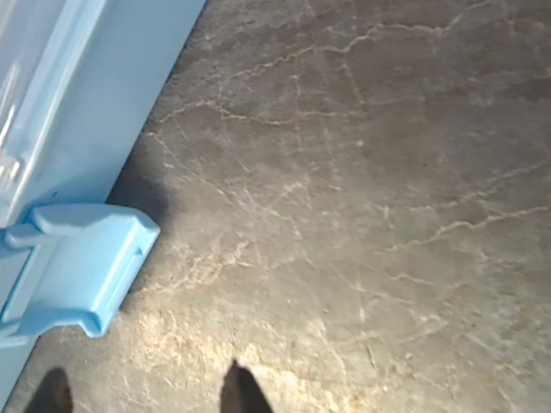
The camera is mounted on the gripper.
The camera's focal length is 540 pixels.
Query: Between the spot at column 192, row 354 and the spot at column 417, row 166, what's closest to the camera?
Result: The spot at column 417, row 166
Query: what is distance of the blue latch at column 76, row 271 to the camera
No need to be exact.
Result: Approx. 7 inches
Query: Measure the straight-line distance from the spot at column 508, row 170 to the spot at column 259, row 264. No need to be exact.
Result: Approx. 3 inches
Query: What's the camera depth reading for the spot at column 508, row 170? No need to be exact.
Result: Approx. 7 inches
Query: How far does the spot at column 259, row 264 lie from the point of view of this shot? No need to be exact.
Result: Approx. 8 inches
